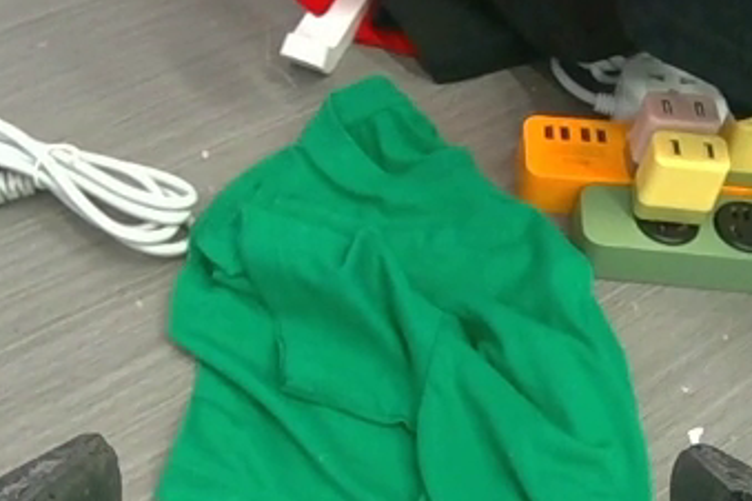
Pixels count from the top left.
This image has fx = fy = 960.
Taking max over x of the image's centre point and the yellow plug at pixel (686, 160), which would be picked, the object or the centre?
The object
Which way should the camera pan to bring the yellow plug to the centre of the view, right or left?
Right
